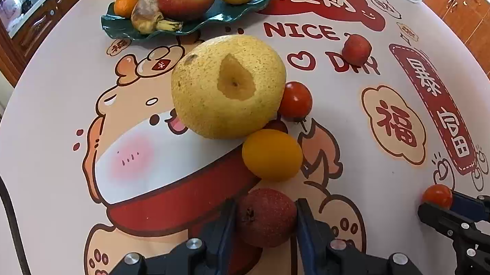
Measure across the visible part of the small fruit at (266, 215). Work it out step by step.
Real size ≈ 3.3 cm
Opposite edges: (264, 248), (269, 187)
Size in the image = √((269 − 264)² + (248 − 187)²) = 61 px
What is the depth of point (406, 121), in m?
0.178
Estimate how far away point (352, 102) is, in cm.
17.7
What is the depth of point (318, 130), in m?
0.160
